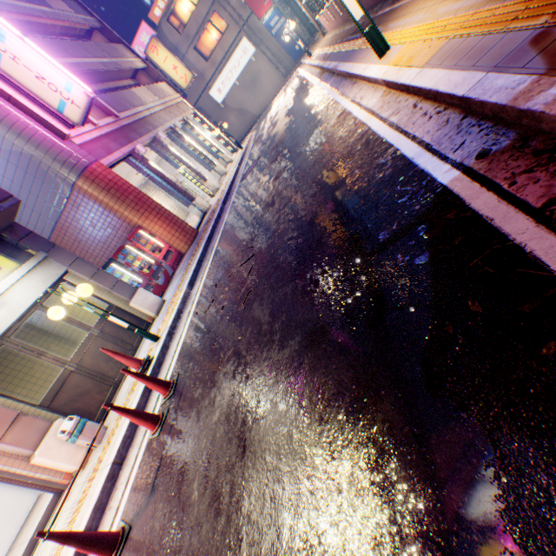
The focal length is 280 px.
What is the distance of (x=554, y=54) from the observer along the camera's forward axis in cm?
189

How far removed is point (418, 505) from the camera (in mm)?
1288

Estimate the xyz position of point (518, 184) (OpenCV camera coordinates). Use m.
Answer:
(1.55, -0.60, 1.79)

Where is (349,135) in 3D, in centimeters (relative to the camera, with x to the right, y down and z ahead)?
(124, -246, 481)

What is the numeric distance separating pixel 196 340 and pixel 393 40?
6669 mm

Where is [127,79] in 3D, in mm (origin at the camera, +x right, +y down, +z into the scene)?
(-10513, -13846, 19391)

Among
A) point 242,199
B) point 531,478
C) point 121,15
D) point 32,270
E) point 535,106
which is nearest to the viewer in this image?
point 531,478

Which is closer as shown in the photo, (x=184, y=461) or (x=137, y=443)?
(x=184, y=461)

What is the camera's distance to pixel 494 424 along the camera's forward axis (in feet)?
4.06

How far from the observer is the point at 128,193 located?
10.8 m

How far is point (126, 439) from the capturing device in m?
4.57

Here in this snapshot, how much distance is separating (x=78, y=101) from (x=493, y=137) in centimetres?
1288

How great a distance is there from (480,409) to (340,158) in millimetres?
4126

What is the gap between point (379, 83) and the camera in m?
4.82

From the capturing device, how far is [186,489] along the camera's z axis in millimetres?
2760

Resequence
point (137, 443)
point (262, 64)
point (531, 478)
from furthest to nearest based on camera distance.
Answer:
point (262, 64), point (137, 443), point (531, 478)

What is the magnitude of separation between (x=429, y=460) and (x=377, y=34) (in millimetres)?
6419

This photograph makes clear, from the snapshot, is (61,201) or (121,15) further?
(121,15)

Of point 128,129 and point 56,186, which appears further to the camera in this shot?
point 128,129

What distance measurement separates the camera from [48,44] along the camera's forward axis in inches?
502

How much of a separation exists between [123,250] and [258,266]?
7.49m

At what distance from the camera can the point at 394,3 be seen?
6984mm

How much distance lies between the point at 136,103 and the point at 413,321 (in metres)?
18.9
